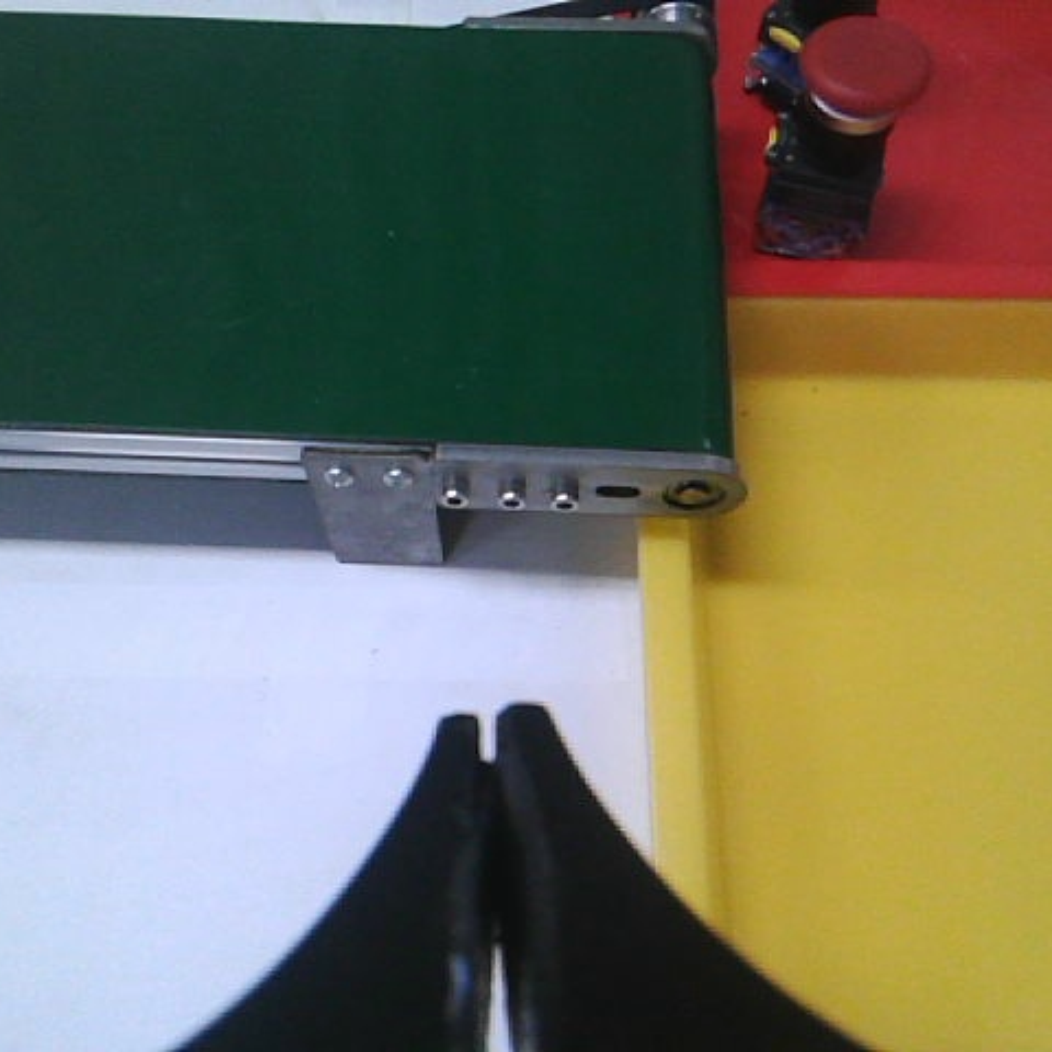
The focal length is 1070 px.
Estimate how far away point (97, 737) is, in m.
0.321
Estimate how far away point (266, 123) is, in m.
0.328
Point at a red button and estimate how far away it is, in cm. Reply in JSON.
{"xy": [864, 64], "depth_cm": 32.1}
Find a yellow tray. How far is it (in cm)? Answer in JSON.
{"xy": [921, 658], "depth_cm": 32.0}
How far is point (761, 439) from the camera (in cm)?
35.5
